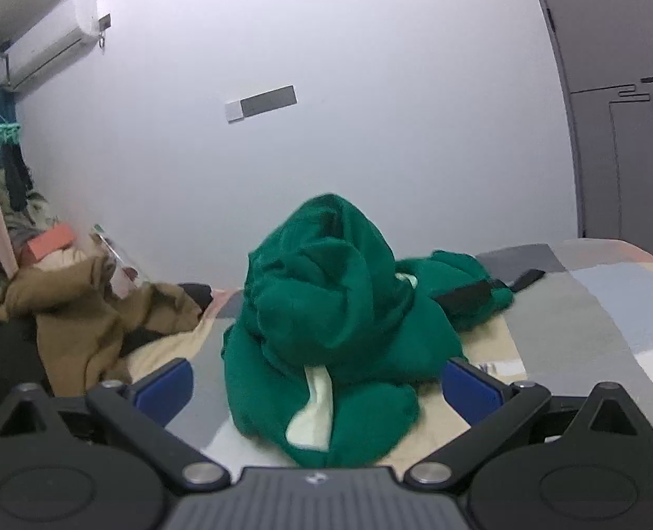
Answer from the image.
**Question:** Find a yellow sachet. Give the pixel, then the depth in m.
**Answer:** Can't see any yellow sachet.

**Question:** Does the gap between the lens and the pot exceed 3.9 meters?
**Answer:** Can't see any pot.

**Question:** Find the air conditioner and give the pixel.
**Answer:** x=51, y=49

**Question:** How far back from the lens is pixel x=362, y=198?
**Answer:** 1.81 meters.

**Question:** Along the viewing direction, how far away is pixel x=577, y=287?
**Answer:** 0.56 meters.

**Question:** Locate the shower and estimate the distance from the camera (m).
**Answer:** Can't see any shower.

